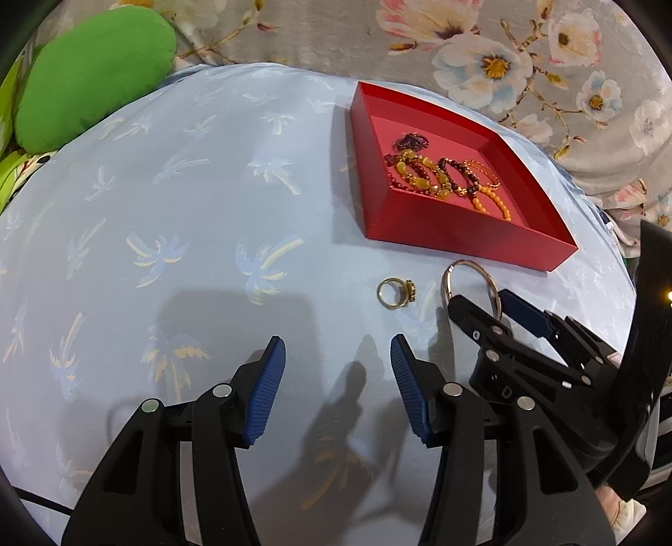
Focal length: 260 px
Seen from the camera, the palm-print blue cloth at (168, 210) lies at a depth of 6.2 inches.
In camera coordinates, pixel (276, 312) has a depth of 5.6 inches.
Depth comparison of pixel (358, 451) and pixel (473, 119): the farther is pixel (473, 119).
From the viewpoint of this photo, pixel (515, 163) is 11.0 inches away.
Measured from the camera, pixel (488, 391) is 3.6 inches away.
The straight-line distance between the palm-print blue cloth at (168, 210) and pixel (515, 163) is 16.3 inches.
The distance between the lens and pixel (419, 209) is 6.1 inches.
Measured in 3D, the distance from pixel (419, 209) to pixel (358, 451) is 5.7 inches.
